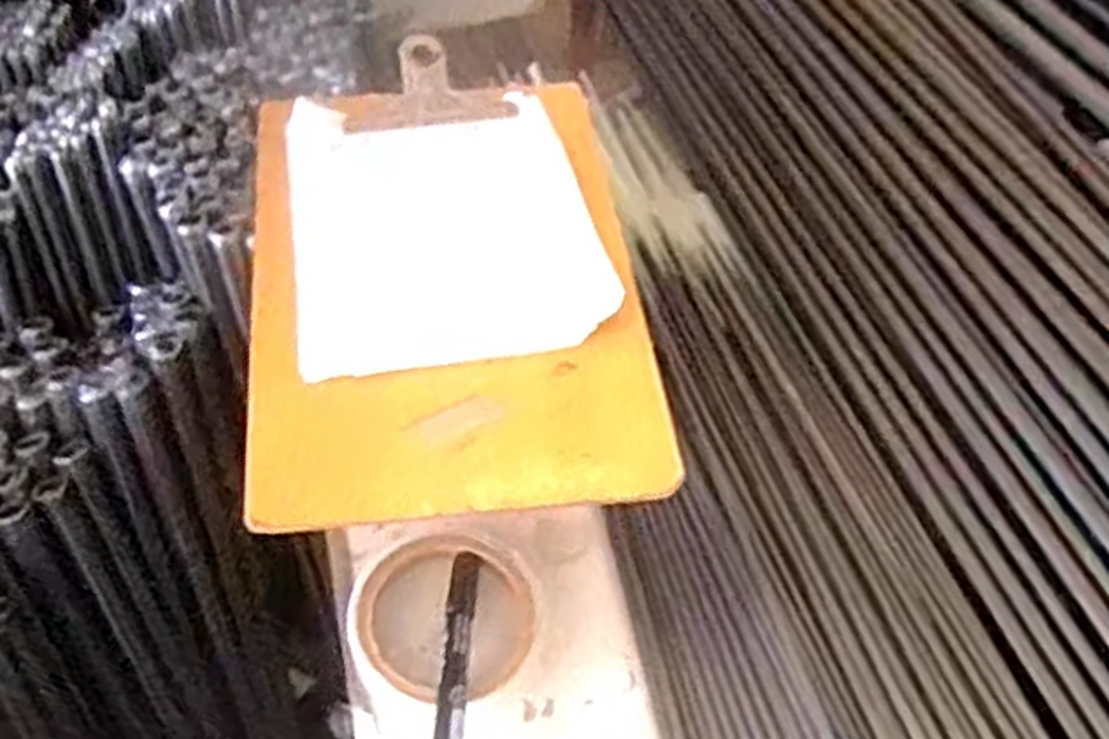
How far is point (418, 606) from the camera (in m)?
0.521
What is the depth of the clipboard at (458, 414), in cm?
52.9
